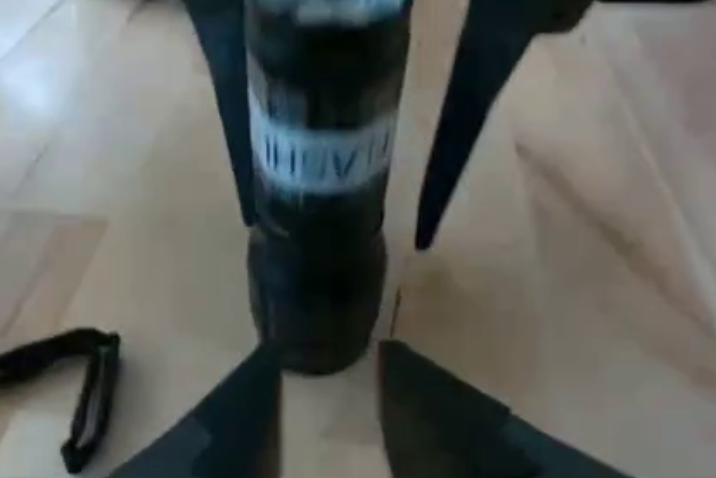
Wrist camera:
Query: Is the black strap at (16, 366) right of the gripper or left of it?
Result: left
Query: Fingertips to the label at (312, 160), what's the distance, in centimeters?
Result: approx. 4 centimeters
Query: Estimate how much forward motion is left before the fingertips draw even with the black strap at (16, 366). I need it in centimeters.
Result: approx. 3 centimeters
